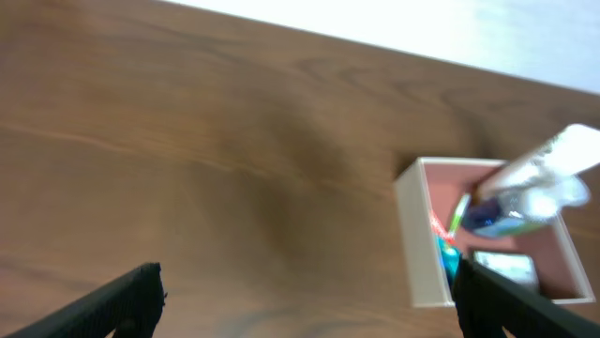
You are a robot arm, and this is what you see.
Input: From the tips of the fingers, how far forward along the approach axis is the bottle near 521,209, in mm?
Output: 256 mm
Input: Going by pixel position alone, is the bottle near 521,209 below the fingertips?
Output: no
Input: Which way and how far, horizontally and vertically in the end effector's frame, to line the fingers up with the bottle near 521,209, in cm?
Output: right 28.2 cm, then down 14.5 cm
